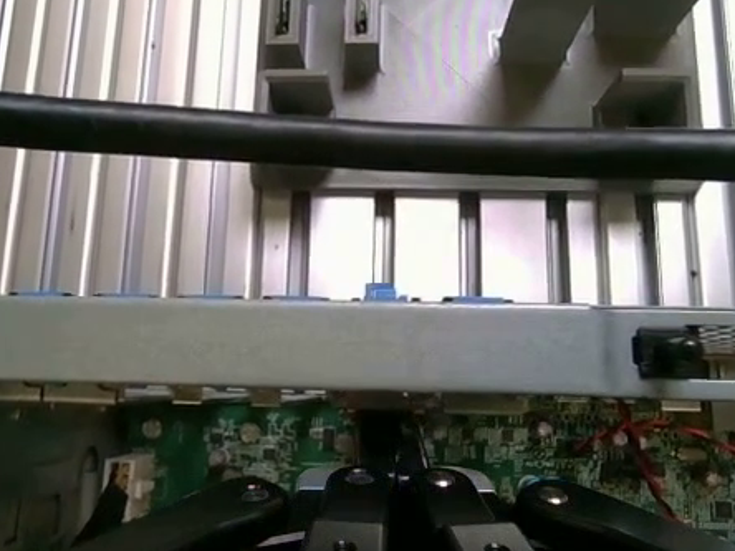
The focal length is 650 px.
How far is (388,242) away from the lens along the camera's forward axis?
0.302 m

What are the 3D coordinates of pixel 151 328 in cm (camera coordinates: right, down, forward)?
(-4.1, 1.0, 12.2)

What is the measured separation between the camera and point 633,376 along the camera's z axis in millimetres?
122

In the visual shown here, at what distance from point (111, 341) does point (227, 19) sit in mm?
244

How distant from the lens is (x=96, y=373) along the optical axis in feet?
0.398

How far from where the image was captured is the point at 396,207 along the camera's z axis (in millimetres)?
304

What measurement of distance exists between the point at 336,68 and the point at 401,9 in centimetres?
4.4

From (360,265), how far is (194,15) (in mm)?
153

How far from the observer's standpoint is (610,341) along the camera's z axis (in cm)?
12.2

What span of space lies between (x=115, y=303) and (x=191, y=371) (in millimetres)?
20

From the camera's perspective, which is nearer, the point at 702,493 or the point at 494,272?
the point at 702,493

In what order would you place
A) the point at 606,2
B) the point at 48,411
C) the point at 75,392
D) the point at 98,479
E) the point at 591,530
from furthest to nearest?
the point at 606,2
the point at 98,479
the point at 48,411
the point at 75,392
the point at 591,530

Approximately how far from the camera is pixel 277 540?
0.344ft

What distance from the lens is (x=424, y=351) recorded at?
12.1cm

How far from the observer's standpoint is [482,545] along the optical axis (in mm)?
90

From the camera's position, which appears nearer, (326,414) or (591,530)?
(591,530)

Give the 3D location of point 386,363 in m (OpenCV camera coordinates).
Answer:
(0.003, 0.016, 0.121)

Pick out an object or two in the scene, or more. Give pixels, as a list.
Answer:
- cable (303, 141)
